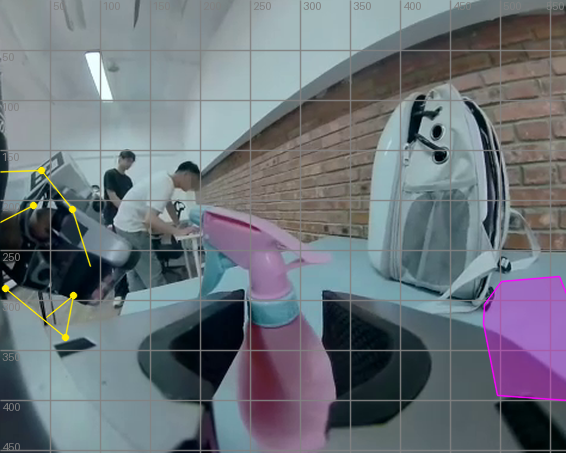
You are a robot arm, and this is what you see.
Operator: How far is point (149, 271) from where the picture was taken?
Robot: 1271mm.
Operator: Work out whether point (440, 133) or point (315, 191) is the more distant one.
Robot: Point (315, 191).
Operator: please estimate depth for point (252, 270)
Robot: 103mm.
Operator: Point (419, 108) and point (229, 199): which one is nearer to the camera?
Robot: Point (419, 108).
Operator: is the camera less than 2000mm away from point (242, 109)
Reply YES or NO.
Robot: YES.
